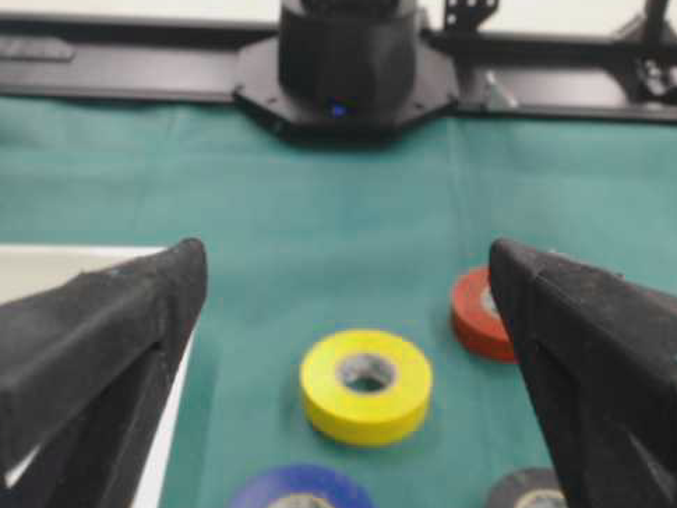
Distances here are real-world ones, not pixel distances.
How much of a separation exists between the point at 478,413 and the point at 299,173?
282mm

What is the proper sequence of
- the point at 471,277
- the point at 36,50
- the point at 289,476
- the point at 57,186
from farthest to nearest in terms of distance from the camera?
the point at 36,50 > the point at 57,186 > the point at 471,277 > the point at 289,476

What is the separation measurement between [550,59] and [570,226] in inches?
12.69

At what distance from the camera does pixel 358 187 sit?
27.88 inches

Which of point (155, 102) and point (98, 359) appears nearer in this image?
point (98, 359)

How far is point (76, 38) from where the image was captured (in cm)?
93.0

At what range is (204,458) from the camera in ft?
1.581

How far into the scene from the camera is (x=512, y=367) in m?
0.548

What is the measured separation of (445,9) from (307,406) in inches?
23.65

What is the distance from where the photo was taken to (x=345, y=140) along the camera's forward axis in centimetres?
76.9

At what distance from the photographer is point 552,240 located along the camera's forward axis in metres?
0.659

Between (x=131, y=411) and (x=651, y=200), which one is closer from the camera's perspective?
(x=131, y=411)

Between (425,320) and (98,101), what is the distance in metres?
0.402

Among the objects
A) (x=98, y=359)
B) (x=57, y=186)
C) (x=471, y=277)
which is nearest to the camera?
(x=98, y=359)

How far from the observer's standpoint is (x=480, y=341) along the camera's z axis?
550 mm

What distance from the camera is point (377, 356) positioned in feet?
1.726

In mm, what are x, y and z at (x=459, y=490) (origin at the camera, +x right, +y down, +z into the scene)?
(64, 125, 471)

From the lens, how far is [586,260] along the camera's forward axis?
0.641 meters

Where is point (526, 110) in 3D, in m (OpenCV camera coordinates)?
(0.173, -0.131, 0.809)

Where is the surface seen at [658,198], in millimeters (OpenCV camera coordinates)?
(257, -44, 711)

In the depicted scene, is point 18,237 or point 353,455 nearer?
point 353,455

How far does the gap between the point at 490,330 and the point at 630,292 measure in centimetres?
42.9

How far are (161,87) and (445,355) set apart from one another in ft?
1.416
